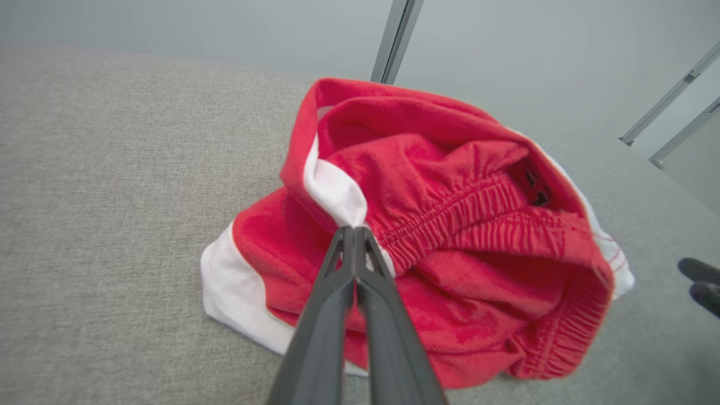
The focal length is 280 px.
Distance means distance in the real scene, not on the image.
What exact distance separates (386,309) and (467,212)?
0.063 meters

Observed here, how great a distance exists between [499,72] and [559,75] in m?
0.208

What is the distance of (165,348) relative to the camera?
0.359 feet

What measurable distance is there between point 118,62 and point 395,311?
344mm

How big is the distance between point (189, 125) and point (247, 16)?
448 millimetres

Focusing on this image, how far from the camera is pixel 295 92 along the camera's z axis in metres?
0.281

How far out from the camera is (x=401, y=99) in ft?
0.379

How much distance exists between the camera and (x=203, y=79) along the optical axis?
0.853 ft

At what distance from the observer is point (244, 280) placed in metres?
0.113

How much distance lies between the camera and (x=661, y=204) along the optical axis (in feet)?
1.164

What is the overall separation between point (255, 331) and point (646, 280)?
30.6 cm

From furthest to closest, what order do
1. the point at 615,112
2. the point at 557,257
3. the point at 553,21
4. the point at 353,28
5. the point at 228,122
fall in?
the point at 615,112
the point at 553,21
the point at 353,28
the point at 228,122
the point at 557,257

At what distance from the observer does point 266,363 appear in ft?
0.382

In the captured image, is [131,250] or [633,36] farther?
[633,36]

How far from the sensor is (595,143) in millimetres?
449

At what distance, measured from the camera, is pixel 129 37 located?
0.485 m

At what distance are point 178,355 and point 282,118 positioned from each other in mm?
188

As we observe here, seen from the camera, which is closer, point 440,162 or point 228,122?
point 440,162

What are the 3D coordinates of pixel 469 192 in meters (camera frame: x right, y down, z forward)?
(0.044, -0.009, 0.113)

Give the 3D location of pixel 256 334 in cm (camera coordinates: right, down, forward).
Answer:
(-4.5, 5.2, 11.6)

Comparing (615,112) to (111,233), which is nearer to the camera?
(111,233)

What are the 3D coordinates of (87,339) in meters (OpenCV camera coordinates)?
(-0.109, 0.050, 0.104)

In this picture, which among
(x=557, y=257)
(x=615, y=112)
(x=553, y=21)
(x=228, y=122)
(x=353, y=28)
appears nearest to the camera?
(x=557, y=257)
